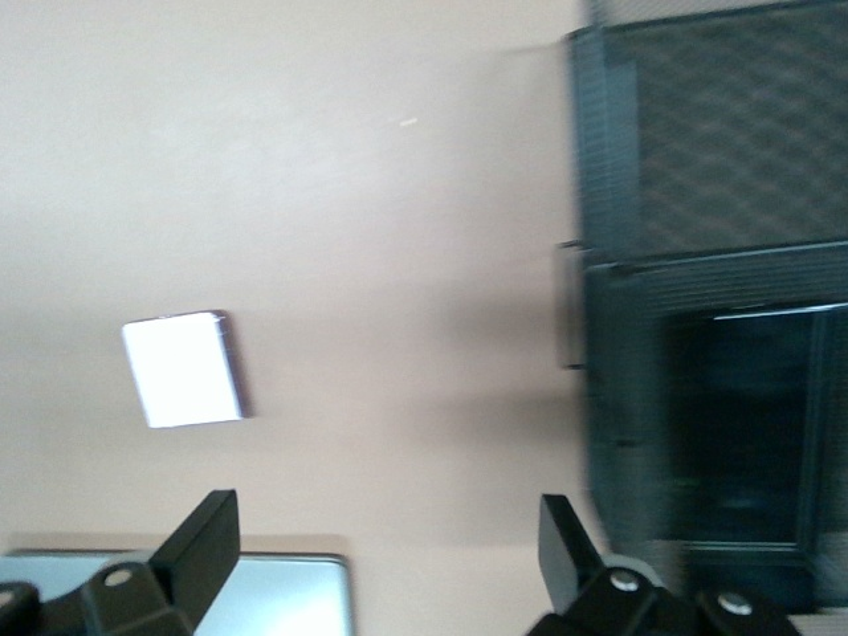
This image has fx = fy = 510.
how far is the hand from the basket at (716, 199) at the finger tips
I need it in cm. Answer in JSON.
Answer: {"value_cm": 30.5}
